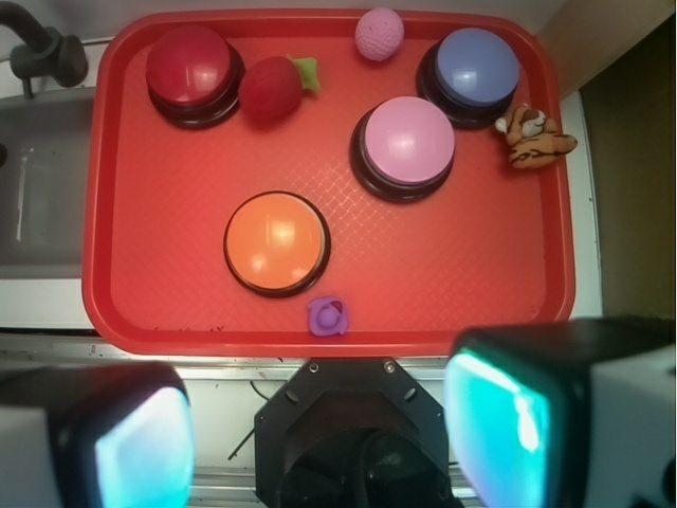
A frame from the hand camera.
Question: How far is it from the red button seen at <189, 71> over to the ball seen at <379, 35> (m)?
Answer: 0.158 metres

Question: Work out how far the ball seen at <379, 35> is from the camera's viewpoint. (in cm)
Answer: 27.9 centimetres

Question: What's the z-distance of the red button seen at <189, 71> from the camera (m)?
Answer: 0.275 metres

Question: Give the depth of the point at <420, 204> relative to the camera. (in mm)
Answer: 299 millimetres

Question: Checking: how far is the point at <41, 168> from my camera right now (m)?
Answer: 0.298 metres

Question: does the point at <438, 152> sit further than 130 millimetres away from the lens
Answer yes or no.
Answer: yes

